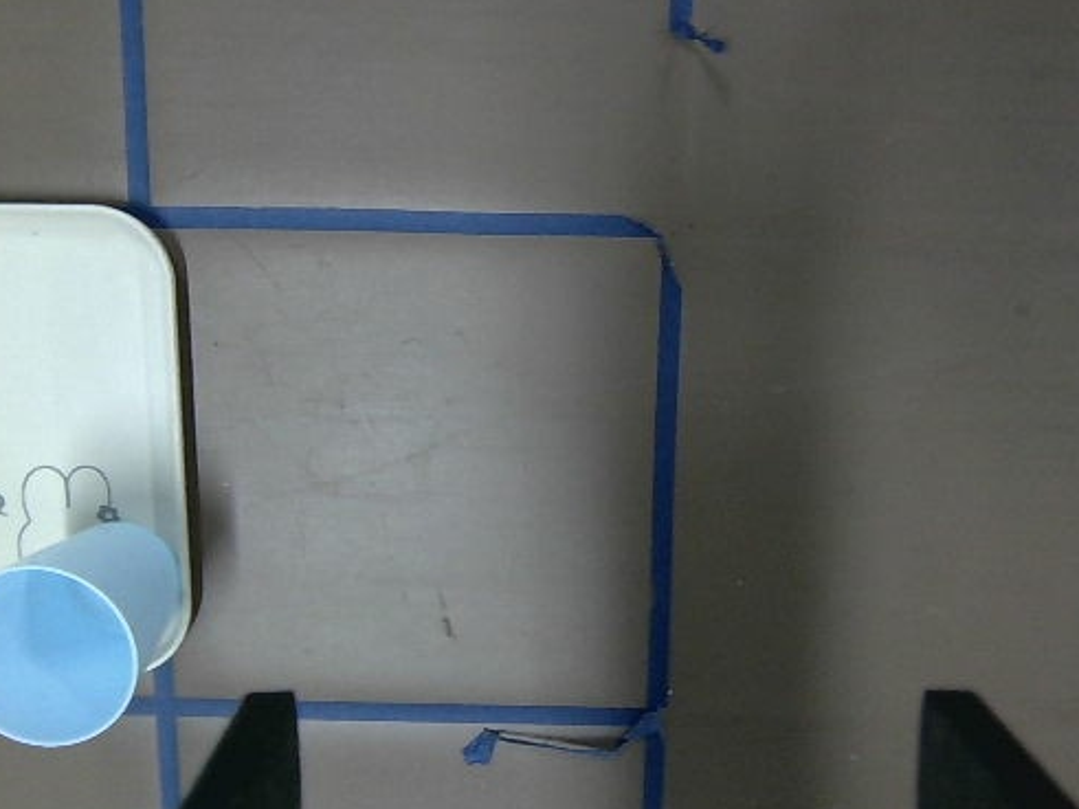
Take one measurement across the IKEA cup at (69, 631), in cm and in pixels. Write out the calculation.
Real size ≈ 7.6 cm
Edge pixels: (31, 555), (113, 720)
Size in the image = sqrt((113 - 31)^2 + (720 - 555)^2) = 184 px
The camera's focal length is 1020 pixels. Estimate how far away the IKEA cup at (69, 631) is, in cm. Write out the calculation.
Depth = focal length * real size / size in the image = 1020 * 7.6 / 184 = 42.1 cm
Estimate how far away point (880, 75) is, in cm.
44.6
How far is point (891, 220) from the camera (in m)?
0.46
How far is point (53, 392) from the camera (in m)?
0.47
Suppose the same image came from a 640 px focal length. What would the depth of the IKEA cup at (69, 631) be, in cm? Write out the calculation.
Depth = focal length * real size / size in the image = 640 * 7.6 / 184 = 26.4 cm
